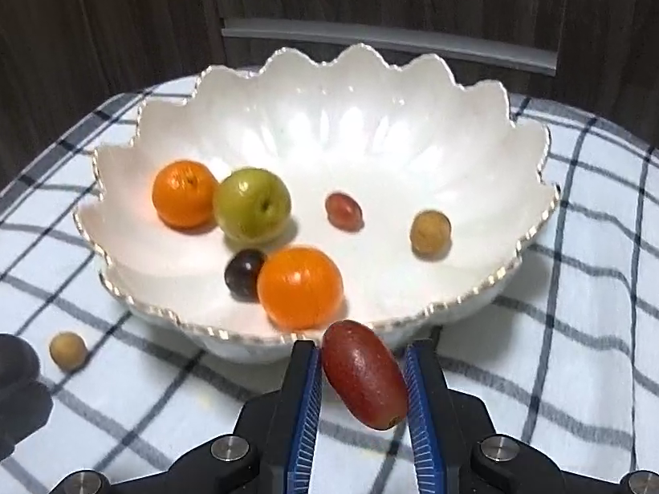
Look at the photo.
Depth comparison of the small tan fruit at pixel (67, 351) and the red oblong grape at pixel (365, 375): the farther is the small tan fruit.
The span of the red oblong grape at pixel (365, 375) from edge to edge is 16 mm.
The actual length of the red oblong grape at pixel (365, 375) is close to 30 mm.
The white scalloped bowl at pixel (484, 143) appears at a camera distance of 328 mm.
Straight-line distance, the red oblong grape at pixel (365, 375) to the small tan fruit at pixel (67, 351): 213 mm.
